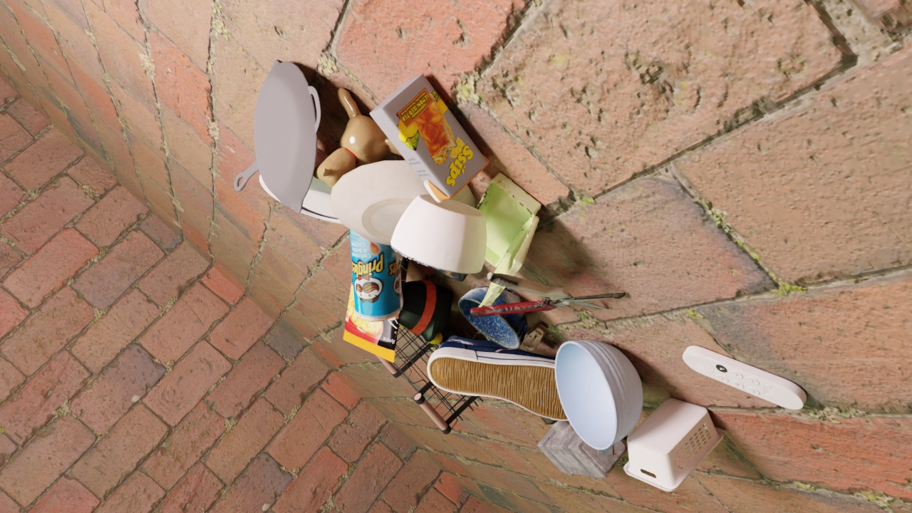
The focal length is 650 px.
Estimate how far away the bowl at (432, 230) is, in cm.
77.1
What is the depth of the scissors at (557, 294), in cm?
78.4
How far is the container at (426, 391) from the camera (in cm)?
126.3
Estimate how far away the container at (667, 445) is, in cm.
86.8
